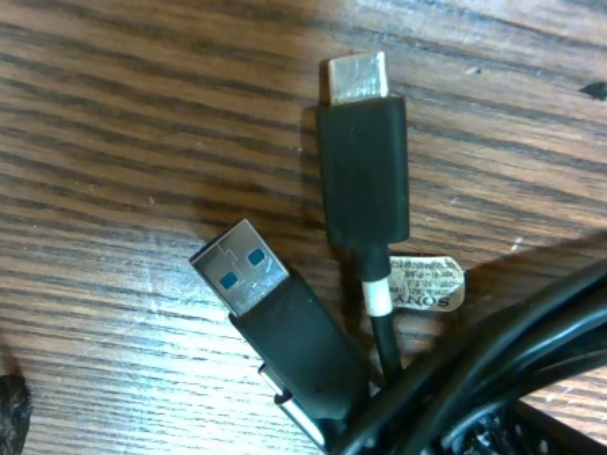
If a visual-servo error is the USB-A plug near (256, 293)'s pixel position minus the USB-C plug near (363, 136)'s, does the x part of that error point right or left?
Left
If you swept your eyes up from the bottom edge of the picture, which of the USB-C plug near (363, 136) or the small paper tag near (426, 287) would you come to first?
The small paper tag
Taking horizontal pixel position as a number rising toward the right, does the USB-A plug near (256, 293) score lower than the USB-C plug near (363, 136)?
Yes
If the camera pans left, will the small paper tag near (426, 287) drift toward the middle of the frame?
No
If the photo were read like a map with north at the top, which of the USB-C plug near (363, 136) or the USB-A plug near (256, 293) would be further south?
The USB-A plug
